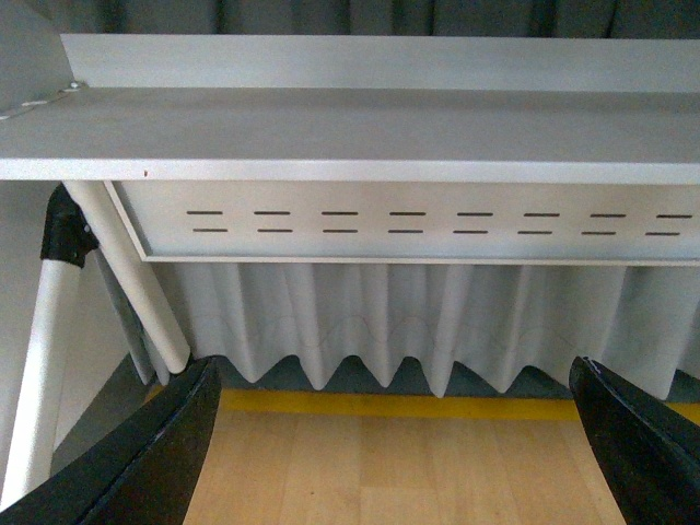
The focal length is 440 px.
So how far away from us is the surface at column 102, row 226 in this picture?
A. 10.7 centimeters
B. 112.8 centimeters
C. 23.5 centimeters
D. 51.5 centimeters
D.
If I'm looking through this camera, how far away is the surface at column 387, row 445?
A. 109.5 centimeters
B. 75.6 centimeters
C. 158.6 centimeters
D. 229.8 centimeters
B.
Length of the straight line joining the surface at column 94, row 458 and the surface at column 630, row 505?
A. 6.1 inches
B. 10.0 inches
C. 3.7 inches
C.
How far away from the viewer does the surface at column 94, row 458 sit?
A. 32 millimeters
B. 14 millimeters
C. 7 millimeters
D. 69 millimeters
D.
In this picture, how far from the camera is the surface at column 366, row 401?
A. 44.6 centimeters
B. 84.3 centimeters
B.
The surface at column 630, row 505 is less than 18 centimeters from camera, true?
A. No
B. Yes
B.
